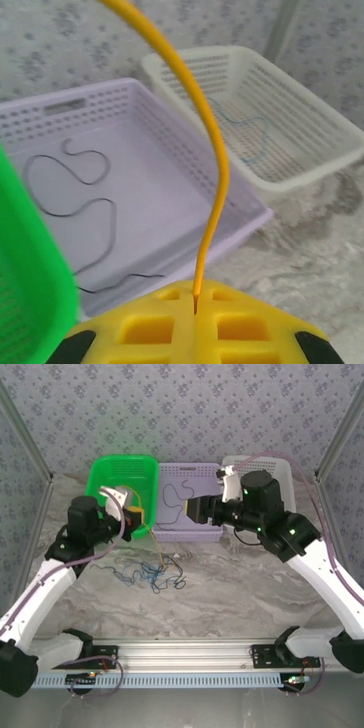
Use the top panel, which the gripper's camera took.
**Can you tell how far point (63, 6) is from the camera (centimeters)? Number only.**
45.8

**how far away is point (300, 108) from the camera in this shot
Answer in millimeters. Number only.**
589

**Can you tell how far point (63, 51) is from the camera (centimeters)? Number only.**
50.4

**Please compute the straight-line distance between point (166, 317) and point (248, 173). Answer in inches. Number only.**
13.5

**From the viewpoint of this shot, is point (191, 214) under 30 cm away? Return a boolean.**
False

